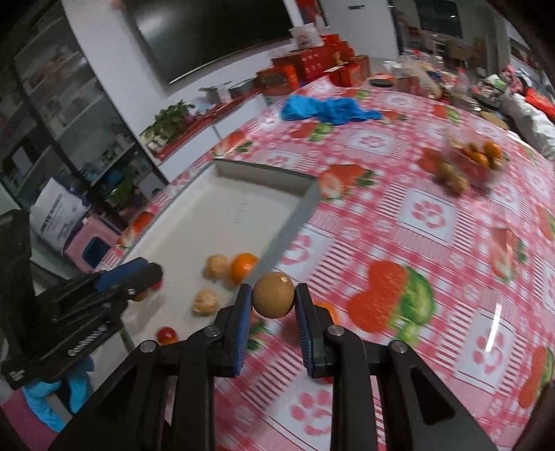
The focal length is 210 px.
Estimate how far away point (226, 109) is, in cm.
150.0
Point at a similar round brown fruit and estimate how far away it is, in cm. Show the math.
Pixel: (274, 288)
Endpoints: (273, 272), (273, 318)
Size in the image = 318 − 272 = 46 px
Physical size ≈ 2.6 cm
Depth = focal length × physical size / size in the image = 210 × 2.6 / 46 = 11.9 cm
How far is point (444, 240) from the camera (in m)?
0.182
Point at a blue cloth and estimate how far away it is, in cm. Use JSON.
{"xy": [336, 111], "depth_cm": 38.4}
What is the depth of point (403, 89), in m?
0.514
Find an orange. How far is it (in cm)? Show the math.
Pixel: (243, 263)
Endpoints: (230, 278), (251, 254)
Size in the image = √((251 − 230)² + (278 − 254)²) = 32 px
Physical size ≈ 3.3 cm
Depth = focal length × physical size / size in the image = 210 × 3.3 / 32 = 21.7 cm
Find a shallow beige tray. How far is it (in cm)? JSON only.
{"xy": [238, 207], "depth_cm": 30.5}
